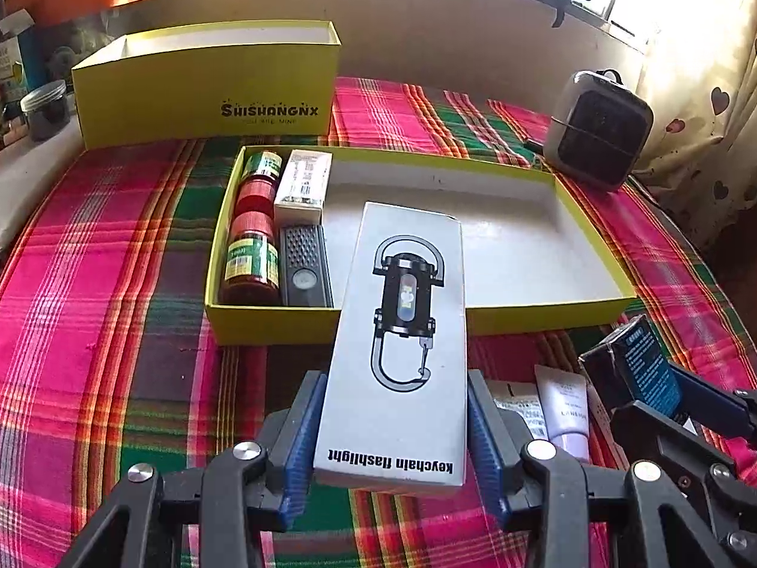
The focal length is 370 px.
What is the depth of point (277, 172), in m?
0.237
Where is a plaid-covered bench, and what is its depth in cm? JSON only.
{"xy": [97, 342], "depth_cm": 16.0}
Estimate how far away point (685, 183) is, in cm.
62.7
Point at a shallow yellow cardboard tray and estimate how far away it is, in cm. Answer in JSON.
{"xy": [578, 315], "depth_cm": 22.4}
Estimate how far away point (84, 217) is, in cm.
21.2
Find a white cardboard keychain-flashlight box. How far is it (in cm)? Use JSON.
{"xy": [398, 336], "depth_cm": 11.3}
